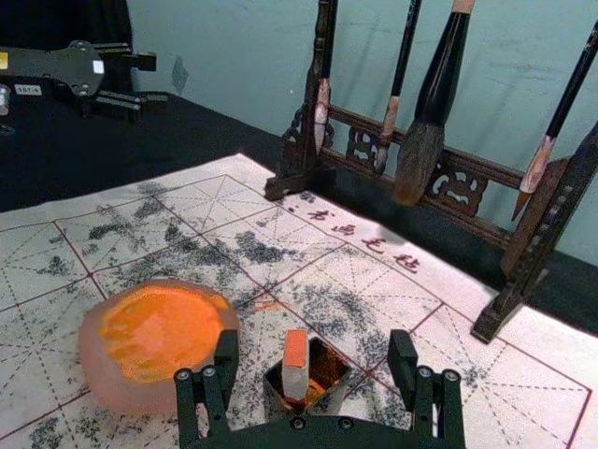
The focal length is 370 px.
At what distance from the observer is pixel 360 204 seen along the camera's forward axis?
41.9 centimetres

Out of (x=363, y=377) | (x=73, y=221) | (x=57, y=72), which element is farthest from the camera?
(x=73, y=221)

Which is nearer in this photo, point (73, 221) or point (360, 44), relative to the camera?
point (73, 221)

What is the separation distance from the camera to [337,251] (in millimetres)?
335

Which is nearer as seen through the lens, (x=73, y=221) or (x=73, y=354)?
(x=73, y=354)

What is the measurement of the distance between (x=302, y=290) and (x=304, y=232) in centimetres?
8.4

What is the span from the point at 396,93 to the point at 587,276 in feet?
0.790

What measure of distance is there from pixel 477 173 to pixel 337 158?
147 mm

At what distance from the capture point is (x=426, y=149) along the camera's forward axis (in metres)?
0.276

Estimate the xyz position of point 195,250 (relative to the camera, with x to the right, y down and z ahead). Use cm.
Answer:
(-9.0, 2.3, 32.8)

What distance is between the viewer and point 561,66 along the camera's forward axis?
12.81 inches

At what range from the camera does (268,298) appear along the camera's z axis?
0.282 metres

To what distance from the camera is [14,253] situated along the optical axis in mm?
301

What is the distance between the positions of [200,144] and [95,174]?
6.29 inches

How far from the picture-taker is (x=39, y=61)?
31.1cm

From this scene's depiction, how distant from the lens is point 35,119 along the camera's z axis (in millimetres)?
585

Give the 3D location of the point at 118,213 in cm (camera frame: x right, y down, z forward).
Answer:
(-18.0, -1.1, 37.0)

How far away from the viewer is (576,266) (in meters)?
0.345

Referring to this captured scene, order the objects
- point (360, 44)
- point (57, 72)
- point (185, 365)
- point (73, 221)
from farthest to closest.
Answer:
1. point (360, 44)
2. point (73, 221)
3. point (57, 72)
4. point (185, 365)

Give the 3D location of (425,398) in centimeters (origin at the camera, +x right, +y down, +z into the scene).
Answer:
(4.5, 6.1, 12.9)

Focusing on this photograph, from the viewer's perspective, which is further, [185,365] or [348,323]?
[348,323]

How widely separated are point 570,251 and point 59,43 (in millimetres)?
989

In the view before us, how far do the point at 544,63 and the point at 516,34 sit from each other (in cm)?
3.8
